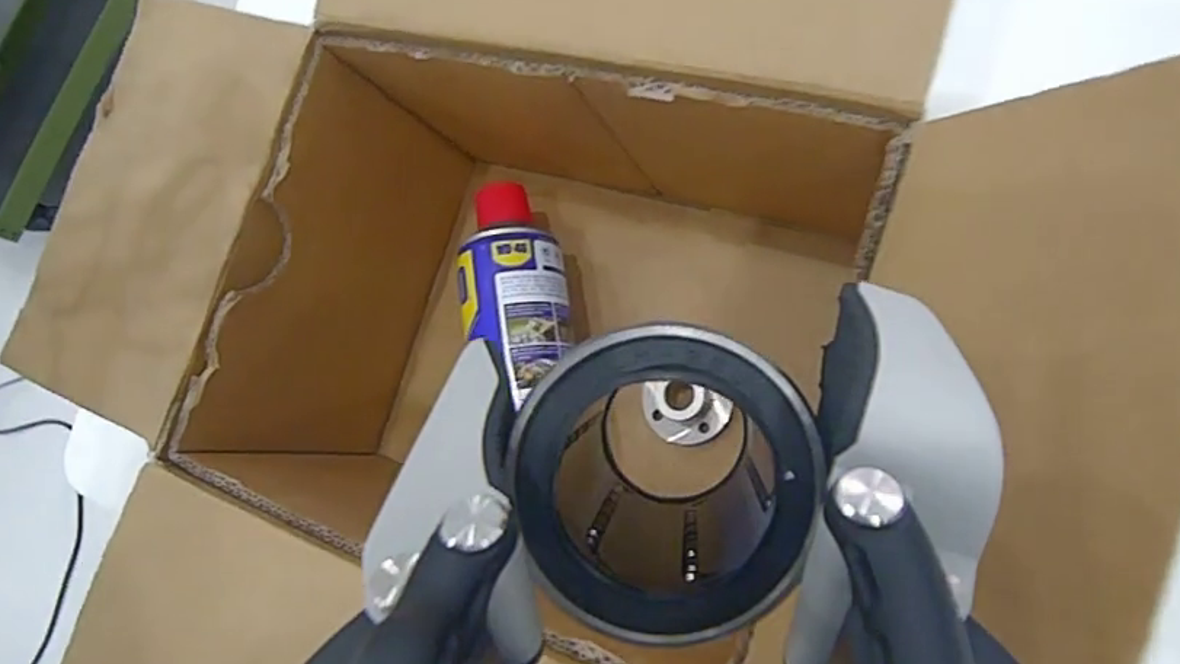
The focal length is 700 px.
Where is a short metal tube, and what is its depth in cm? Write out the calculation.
Location: (655, 606)
Edge pixels: (626, 329), (714, 640)
Apparent size = sqrt((714 - 626)^2 + (640 - 329)^2) = 323 px
Real size: about 5.0 cm
Depth = focal length * real size / apparent size = 700 * 5.0 / 323 = 10.8 cm
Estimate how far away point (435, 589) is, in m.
0.080
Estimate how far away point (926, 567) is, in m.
0.078
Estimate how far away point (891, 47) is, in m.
0.256
